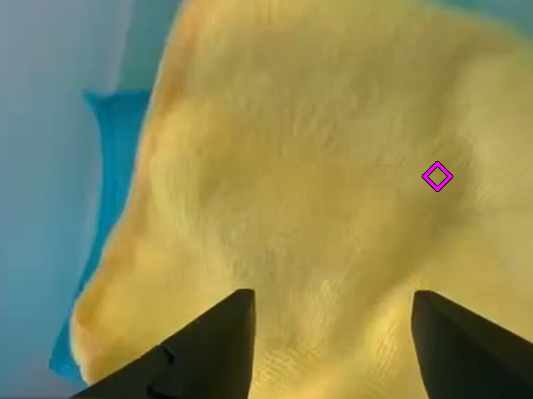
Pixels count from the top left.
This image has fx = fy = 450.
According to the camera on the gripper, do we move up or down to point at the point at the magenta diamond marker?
Up.
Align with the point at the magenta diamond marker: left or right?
Right.
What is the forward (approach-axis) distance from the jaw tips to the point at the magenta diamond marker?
3.4cm.
